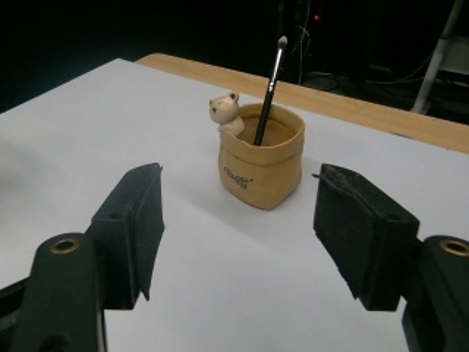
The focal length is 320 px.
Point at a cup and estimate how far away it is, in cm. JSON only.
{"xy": [258, 167], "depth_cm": 27.7}
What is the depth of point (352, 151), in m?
0.37
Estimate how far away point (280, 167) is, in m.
0.28
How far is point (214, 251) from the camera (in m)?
0.29
